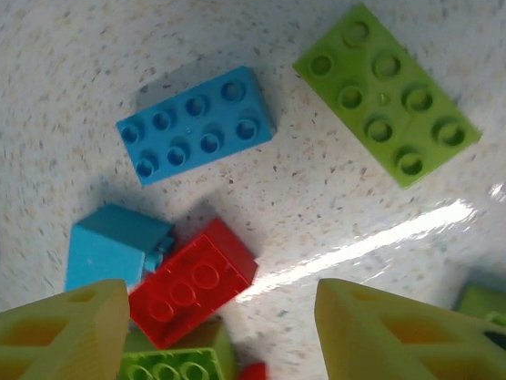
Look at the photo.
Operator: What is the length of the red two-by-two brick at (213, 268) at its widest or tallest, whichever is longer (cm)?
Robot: 6.7 cm
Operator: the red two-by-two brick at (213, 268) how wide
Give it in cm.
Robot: 3.2 cm
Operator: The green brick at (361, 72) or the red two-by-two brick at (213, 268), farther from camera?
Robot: The red two-by-two brick
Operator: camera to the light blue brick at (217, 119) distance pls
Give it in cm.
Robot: 14.5 cm
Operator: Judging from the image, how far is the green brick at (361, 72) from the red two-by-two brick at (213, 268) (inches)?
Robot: 4.0 in
